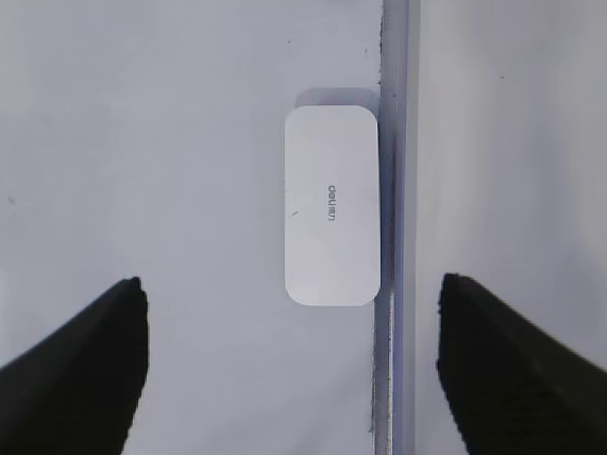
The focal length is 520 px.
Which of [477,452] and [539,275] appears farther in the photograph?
[539,275]

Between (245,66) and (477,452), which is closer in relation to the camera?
(477,452)

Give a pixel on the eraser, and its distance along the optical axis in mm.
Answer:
[332,205], 364 mm

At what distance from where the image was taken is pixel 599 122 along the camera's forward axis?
381 millimetres

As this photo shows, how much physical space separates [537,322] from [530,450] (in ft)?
1.061

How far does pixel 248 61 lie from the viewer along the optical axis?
38.2 centimetres

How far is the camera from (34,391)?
0.246ft

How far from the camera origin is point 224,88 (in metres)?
0.382

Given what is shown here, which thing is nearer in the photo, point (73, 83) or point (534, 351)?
point (534, 351)

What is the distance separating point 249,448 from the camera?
0.369 meters

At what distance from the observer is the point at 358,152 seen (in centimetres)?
37.0

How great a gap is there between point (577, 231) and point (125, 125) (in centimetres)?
33.5

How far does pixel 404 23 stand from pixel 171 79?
0.584ft

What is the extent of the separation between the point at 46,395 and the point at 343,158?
0.311m

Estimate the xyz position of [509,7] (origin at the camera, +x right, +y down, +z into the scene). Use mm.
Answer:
(153, -163, 384)

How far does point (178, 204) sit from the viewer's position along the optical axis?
0.378 meters

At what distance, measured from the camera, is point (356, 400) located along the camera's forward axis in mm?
367

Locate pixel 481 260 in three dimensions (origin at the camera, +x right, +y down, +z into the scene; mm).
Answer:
(127, 24, 377)
